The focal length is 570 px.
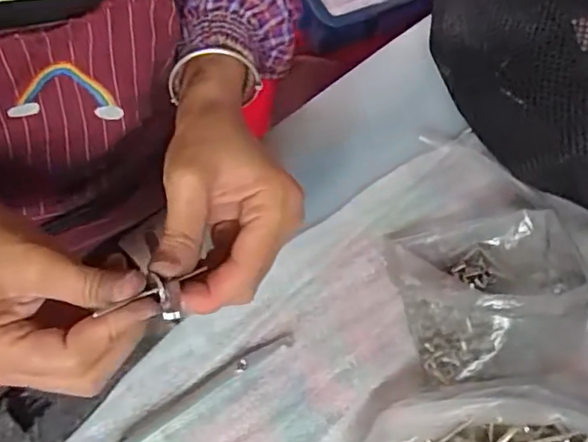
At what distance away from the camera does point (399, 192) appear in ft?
1.368

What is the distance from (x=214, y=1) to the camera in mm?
347

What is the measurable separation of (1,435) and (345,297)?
0.217 metres

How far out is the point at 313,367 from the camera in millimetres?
363

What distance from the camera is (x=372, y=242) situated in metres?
0.398

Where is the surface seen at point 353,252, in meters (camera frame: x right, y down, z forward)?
(0.040, 0.021, 0.394)

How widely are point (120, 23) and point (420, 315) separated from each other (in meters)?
0.249

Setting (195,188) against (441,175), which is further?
(441,175)

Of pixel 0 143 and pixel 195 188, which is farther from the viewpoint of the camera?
pixel 0 143

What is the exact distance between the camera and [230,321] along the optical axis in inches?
14.31

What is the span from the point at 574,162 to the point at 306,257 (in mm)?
190

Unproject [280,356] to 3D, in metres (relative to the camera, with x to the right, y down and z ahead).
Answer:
(-0.009, 0.084, 0.362)

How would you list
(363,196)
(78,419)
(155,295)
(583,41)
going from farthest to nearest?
(363,196), (583,41), (78,419), (155,295)

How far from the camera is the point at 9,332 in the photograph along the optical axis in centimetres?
24.6

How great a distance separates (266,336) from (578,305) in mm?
186

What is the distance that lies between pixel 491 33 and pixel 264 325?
26.2 centimetres

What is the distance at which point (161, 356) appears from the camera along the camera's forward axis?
13.69 inches

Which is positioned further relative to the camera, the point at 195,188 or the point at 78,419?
the point at 78,419

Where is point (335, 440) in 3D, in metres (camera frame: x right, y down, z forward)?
(0.024, 0.129, 0.349)

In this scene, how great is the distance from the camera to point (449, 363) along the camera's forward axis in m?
0.361

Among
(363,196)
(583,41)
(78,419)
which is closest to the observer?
(78,419)

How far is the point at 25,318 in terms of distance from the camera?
0.254 m

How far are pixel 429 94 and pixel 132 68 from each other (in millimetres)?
230
